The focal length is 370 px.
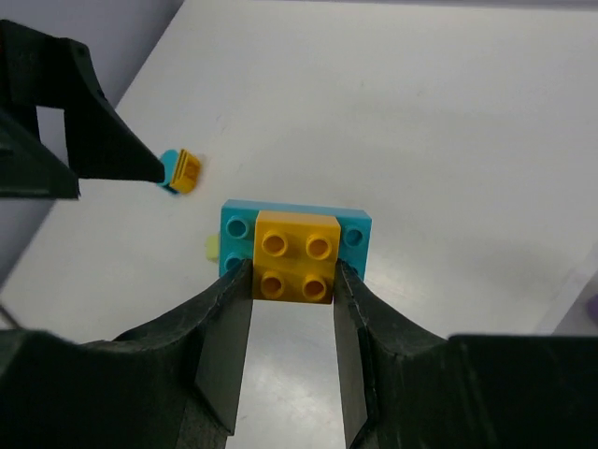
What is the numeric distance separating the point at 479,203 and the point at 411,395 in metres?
0.379

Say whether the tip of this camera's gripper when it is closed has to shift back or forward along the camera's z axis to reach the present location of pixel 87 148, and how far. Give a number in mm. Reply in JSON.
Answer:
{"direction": "forward", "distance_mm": 113}

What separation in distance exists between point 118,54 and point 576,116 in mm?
796

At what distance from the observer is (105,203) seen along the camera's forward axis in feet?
2.048

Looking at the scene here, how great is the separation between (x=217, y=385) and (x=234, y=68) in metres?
0.615

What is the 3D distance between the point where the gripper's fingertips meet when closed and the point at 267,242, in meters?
0.019

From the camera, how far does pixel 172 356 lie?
6.0cm

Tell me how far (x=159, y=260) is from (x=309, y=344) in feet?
0.865

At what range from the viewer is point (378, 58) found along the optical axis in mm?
506

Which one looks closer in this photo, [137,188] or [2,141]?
[2,141]

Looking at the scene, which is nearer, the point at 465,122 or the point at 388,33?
the point at 465,122

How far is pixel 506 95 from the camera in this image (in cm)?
41.5

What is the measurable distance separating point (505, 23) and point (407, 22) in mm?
124

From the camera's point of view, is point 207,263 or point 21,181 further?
point 207,263

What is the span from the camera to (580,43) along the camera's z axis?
1.327ft

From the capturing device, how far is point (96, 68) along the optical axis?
28.27 inches

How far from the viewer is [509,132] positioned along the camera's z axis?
1.307ft

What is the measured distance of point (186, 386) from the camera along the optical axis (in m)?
0.067

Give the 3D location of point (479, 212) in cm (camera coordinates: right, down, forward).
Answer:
(18.0, -1.0, 38.0)

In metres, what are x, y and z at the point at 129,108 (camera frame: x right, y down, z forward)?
(-0.339, -0.217, 0.697)

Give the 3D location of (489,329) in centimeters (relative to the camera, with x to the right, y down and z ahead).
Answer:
(17.0, 10.0, 33.9)

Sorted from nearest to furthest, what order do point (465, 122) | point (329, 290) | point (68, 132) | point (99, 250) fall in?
point (329, 290) < point (68, 132) < point (465, 122) < point (99, 250)

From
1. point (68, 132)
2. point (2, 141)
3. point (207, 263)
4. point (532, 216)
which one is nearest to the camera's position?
point (2, 141)

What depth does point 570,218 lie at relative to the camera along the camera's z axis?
1.135ft

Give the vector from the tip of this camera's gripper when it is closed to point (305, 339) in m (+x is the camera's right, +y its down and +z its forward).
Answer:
(0.004, 0.110, 0.255)

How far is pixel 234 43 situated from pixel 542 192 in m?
0.538

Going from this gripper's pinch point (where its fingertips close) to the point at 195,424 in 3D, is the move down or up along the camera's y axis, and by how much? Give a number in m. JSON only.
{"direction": "down", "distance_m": 0.022}
